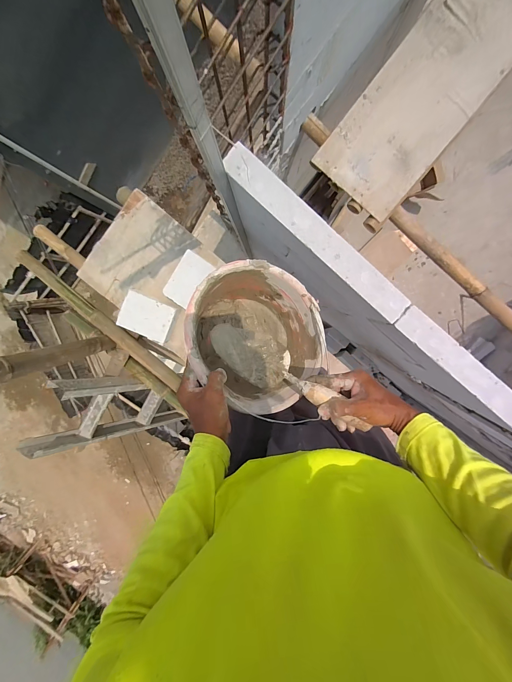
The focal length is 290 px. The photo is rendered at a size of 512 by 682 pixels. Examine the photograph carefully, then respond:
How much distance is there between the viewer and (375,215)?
3.962ft

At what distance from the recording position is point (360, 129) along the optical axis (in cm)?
116.7

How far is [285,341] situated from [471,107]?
4.398ft

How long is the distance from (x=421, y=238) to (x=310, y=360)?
1.094 meters

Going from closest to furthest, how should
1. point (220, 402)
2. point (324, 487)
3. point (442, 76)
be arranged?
1. point (324, 487)
2. point (220, 402)
3. point (442, 76)

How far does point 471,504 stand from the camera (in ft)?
1.045

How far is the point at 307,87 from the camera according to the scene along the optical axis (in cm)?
100.1

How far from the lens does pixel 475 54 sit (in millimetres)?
1138

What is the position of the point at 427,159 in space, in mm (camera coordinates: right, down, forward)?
(687, -728, 1165)

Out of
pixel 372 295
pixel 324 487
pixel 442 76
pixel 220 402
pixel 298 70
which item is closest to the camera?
pixel 324 487

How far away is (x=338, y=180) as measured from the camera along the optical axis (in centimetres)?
119.1

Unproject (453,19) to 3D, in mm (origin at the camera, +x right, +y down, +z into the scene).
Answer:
(766, -1249, 1125)

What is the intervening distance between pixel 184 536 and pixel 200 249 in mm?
1038

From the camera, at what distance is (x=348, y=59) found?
1.164 meters

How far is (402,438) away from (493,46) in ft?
5.442

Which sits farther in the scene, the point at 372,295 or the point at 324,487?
the point at 372,295

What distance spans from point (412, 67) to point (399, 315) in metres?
1.107

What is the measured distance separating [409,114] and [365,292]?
936 mm

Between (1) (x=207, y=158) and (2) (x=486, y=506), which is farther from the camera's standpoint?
(1) (x=207, y=158)

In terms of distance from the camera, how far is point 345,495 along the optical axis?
26.7 cm

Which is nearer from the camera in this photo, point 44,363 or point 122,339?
point 44,363

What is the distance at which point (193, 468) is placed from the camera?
0.367m

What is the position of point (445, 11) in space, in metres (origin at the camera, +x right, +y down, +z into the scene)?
(0.732, -1.273, 1.121)
